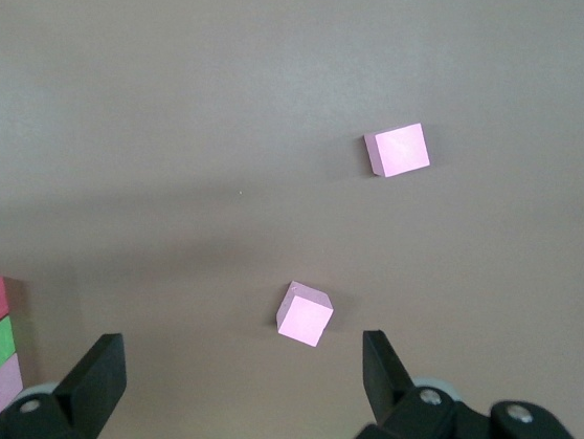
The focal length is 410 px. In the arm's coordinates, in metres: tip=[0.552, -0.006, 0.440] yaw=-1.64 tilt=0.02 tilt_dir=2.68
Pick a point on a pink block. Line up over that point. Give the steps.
Pink block: pixel (305, 312)
Where the gripper would land: (263, 190)
Offset right in the picture: about 0.058 m
Offset up in the picture: about -0.166 m
Picture right, in the arm's axes = (cos(yaw), sin(yaw)) = (cos(-1.64), sin(-1.64)) = (-0.069, -0.998)
Picture up, in the arm's axes = (-sin(yaw), cos(yaw)) = (0.998, -0.069)
Move = offset right * picture right + offset up * picture up = 0.058 * (-0.069, -0.998) + (-0.166) * (0.998, -0.069) = (-0.170, -0.046) m
New position = tip + move = (0.552, -0.006) + (-0.170, -0.046) = (0.382, -0.052) m
Distance to move = sqrt((-0.170)^2 + (-0.046)^2) = 0.176 m
Lined up before the move (within 0.02 m)? 0.176 >= 0.02, so no
